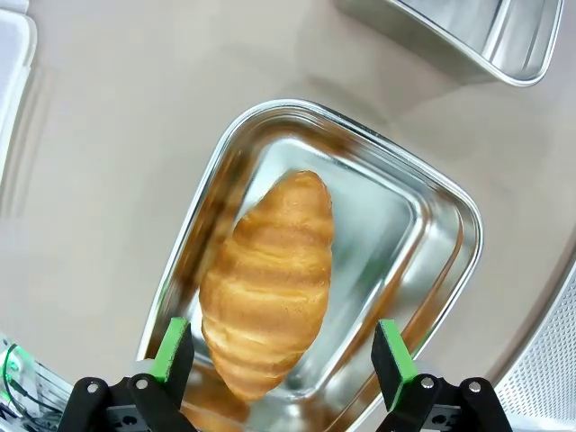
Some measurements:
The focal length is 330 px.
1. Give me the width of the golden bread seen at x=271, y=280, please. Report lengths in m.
0.066 m
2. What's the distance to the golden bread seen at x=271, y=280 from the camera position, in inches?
6.0 in
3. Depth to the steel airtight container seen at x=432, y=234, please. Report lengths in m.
0.167 m
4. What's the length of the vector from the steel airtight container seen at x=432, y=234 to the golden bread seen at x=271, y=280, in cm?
9.0 cm
